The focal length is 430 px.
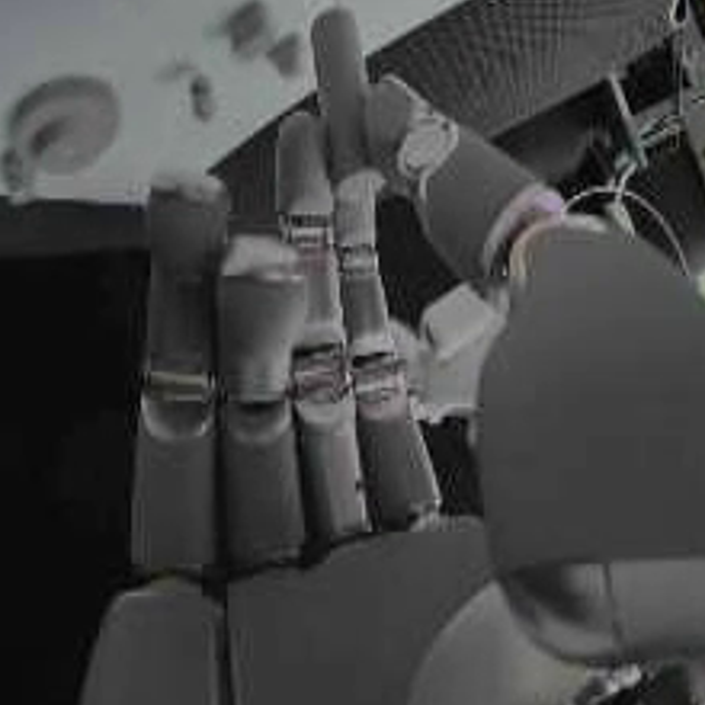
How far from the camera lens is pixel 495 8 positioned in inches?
10.95

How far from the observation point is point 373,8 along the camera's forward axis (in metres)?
0.232

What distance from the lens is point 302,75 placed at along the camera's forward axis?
0.916 ft

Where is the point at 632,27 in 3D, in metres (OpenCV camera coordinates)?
(0.328, -0.312, 0.379)

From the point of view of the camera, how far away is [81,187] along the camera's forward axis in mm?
280

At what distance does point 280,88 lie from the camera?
0.286m

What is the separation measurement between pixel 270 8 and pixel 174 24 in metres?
0.050

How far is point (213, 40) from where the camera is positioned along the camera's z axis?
205 millimetres

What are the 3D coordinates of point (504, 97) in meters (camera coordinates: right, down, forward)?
(0.190, -0.263, 0.489)

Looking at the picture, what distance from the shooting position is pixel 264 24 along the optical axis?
0.599 ft

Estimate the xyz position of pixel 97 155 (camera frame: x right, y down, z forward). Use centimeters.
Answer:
(-15.2, -8.4, 22.2)

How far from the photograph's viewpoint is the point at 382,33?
0.265 m

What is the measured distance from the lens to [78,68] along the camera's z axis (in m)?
0.179
